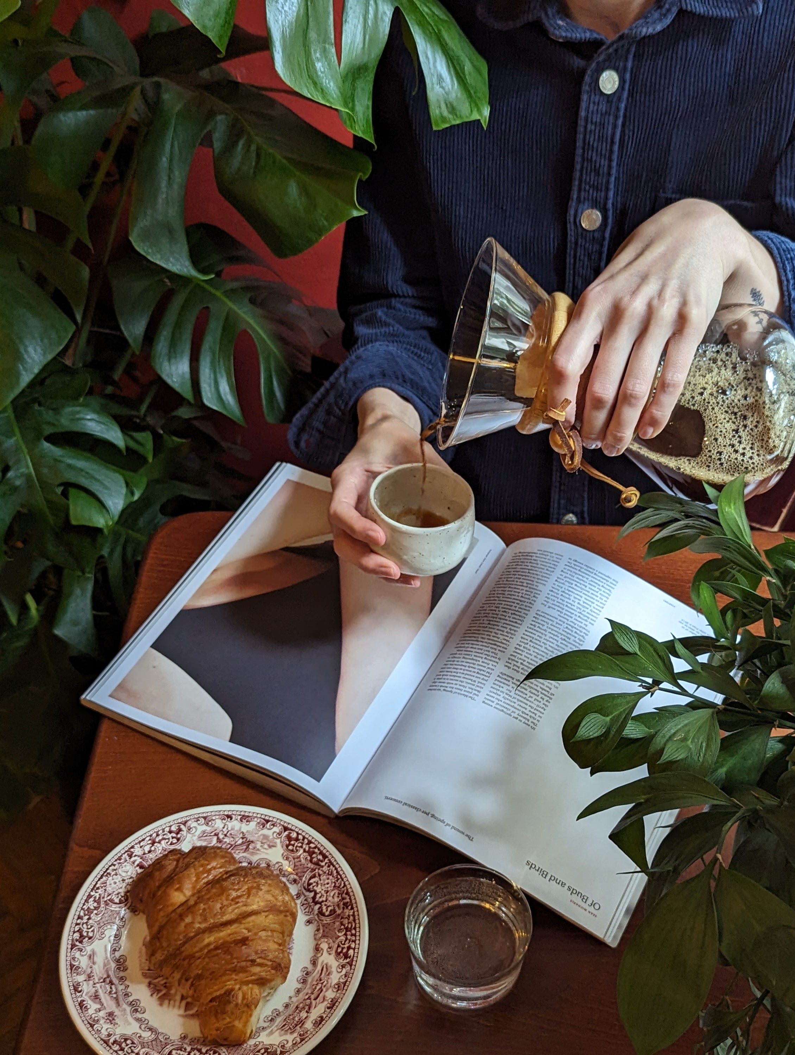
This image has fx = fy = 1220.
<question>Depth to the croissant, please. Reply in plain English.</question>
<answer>0.713 m from the camera.</answer>
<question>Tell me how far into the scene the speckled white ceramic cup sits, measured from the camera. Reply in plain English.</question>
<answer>I'd say 0.889 m.</answer>
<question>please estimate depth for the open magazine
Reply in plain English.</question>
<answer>That's 0.868 m.</answer>
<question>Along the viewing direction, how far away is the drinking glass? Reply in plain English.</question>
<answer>It's 0.744 m away.</answer>
